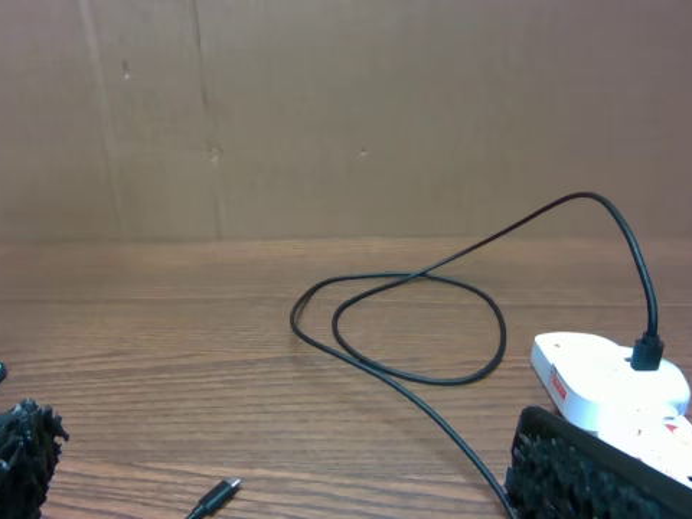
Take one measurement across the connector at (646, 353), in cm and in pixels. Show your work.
Physical size ≈ 2.2 cm
Edge pixels: (642, 370), (652, 335)
Size in the image = √((652 − 642)² + (370 − 335)²) = 36 px
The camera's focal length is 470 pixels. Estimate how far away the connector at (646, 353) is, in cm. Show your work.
Depth = focal length × physical size / size in the image = 470 × 2.2 / 36 = 28.7 cm
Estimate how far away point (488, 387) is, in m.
0.355
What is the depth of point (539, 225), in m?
0.595
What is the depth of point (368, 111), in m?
0.562
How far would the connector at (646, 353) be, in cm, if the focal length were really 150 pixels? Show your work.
Depth = focal length × physical size / size in the image = 150 × 2.2 / 36 = 9.2 cm
